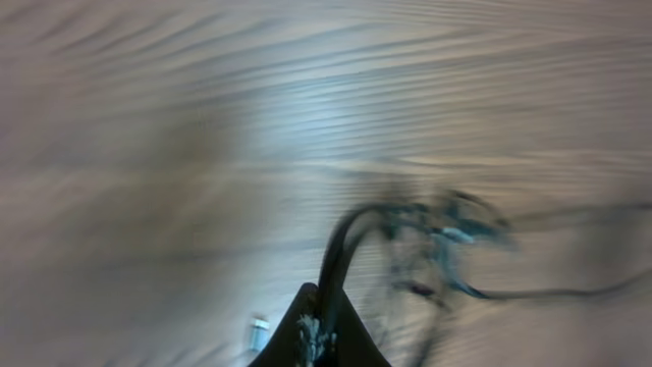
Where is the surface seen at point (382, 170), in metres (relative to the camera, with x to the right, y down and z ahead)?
(0.052, -0.013, 0.312)

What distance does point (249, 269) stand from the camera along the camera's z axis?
29.8 centimetres

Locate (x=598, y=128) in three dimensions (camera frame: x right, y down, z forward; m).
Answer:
(0.300, -0.061, 0.362)

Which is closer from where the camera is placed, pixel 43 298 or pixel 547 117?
pixel 43 298

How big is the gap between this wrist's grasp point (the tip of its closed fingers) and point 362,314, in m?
0.253

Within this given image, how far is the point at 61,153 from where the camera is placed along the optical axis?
0.252 metres

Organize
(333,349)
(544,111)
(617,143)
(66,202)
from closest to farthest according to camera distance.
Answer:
(333,349) < (66,202) < (544,111) < (617,143)

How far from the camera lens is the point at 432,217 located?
0.331m

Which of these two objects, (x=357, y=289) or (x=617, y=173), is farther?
(x=617, y=173)

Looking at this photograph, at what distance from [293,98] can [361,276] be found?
7.04 inches

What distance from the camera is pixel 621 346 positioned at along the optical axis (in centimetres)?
42.0

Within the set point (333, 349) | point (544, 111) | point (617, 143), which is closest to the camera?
point (333, 349)

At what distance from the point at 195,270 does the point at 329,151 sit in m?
0.157

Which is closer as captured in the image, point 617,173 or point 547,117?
point 547,117

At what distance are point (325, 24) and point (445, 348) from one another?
1.146 feet

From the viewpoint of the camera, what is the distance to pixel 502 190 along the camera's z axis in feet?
1.134

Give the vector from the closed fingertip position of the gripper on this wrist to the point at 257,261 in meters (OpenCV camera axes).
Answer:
(-0.062, 0.036, 0.203)

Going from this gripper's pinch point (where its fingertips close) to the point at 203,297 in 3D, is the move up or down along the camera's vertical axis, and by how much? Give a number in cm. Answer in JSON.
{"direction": "down", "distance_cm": 6.6}

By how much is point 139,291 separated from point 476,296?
33.3 cm

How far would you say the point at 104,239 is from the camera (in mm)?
267

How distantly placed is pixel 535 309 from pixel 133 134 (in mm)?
451

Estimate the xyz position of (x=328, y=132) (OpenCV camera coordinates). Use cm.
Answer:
(0.1, -4.6, 29.5)

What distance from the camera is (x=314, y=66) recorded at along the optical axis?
28.5 cm

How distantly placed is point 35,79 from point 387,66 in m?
0.277

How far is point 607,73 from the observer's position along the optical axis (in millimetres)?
354

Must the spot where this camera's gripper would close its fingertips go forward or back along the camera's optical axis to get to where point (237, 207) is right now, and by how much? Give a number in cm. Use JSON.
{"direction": "forward", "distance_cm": 19.2}

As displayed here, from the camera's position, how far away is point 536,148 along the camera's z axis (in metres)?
0.347
